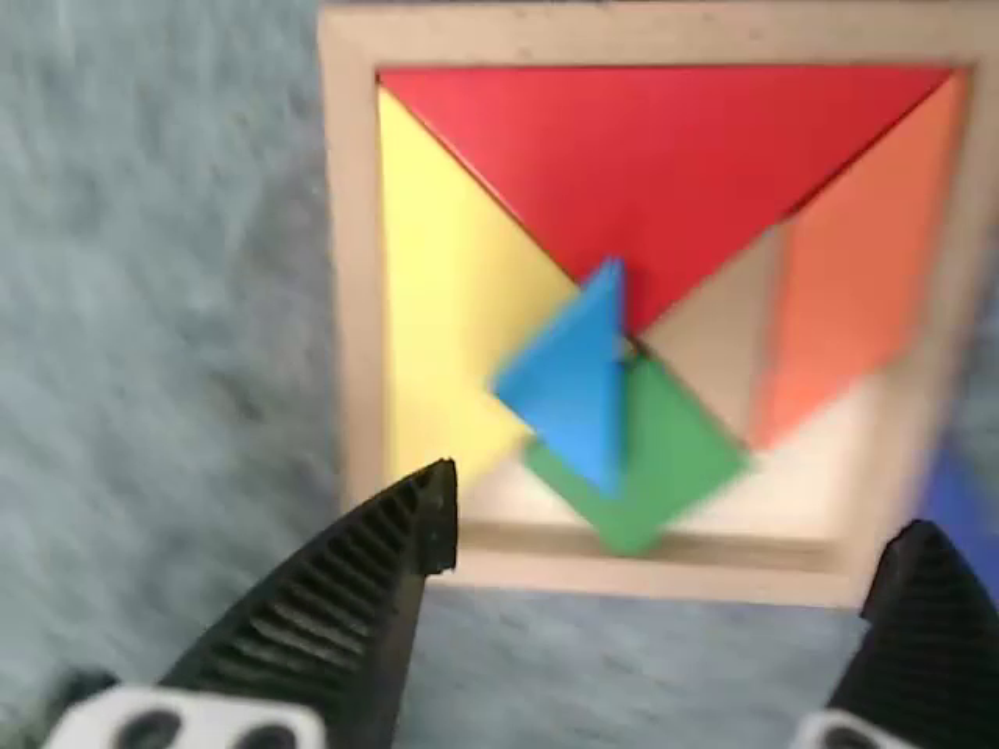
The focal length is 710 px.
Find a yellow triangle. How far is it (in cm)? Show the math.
Location: (473, 287)
Endpoints: (386, 287), (572, 284)
Size in pixels = √((572 − 386)² + (287 − 284)²) = 186 px
True size ≈ 3.7 cm
Depth = focal length × true size / size in pixels = 710 × 3.7 / 186 = 14.1 cm
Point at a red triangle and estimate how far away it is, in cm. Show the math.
Location: (657, 167)
Endpoints: (664, 67), (666, 306)
Size in pixels = √((666 − 664)² + (306 − 67)²) = 239 px
True size ≈ 4.3 cm
Depth = focal length × true size / size in pixels = 710 × 4.3 / 239 = 12.8 cm
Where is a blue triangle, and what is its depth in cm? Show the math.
Location: (564, 386)
Endpoints: (497, 377), (620, 377)
Size in pixels = 620 − 497 = 123 px
True size ≈ 2.4 cm
Depth = focal length × true size / size in pixels = 710 × 2.4 / 123 = 13.9 cm
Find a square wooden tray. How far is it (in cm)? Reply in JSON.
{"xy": [796, 542], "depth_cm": 16.2}
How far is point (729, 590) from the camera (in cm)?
16.3
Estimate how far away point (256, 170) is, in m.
0.145
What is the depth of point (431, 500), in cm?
11.5
